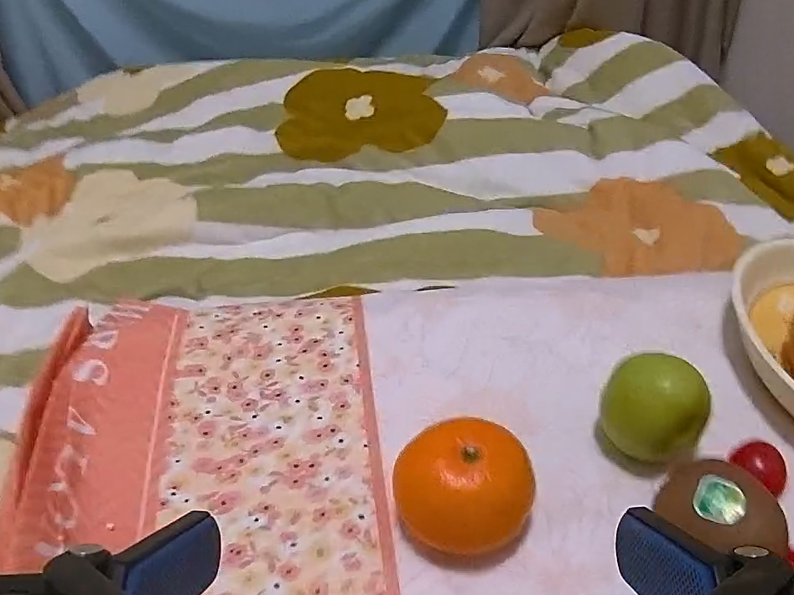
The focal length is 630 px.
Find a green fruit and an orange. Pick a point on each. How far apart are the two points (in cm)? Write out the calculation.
Green fruit: at (658, 399), depth: about 26.6 cm
Orange: at (462, 482), depth: about 24.0 cm
Gap in the image plane: about 9.6 cm
Depth gap = 26.6 - 24.0 = 2.6 cm
Total distance = sqrt(gap in the image plane^2 + depth gap^2) = sqrt(9.6^2 + 2.6^2) = 9.9 cm
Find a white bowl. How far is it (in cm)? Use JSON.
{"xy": [765, 266], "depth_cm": 37.5}
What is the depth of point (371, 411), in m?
0.318
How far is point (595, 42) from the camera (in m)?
1.095
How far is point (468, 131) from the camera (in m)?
0.843
